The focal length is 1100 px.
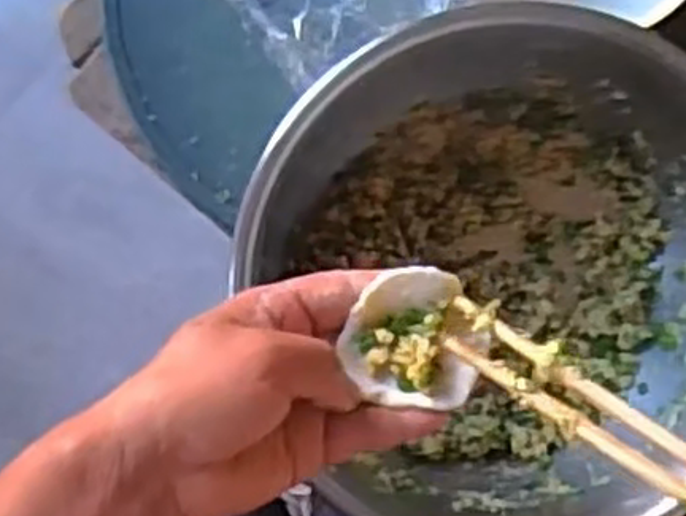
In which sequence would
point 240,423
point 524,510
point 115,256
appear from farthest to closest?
point 115,256 > point 524,510 > point 240,423

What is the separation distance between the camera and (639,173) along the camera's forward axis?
0.620m

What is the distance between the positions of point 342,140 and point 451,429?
6.83 inches

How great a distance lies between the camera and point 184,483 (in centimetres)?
38.1

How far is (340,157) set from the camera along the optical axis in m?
0.613

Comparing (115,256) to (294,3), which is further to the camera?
(115,256)

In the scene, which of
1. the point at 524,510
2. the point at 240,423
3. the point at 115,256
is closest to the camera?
the point at 240,423

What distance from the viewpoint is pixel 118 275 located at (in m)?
1.307

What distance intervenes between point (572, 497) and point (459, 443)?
2.77 inches

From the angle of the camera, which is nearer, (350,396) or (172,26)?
(350,396)

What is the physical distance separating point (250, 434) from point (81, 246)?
0.936m

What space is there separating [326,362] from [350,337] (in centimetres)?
3.0

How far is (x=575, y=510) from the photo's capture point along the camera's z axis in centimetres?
57.2

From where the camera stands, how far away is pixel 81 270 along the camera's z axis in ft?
4.196

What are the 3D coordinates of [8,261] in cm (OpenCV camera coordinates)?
(-37.5, 0.4, 123.6)

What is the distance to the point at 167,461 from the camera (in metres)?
0.376

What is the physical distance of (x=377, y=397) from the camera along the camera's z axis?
1.416 feet

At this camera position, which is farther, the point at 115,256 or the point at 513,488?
the point at 115,256

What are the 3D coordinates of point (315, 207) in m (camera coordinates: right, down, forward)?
(-0.015, -0.028, 0.610)

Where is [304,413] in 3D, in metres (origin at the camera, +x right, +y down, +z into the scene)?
(-0.015, 0.060, 0.423)

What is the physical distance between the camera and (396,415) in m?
0.429

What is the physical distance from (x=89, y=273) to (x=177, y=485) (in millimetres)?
940

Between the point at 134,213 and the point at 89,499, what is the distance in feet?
3.195
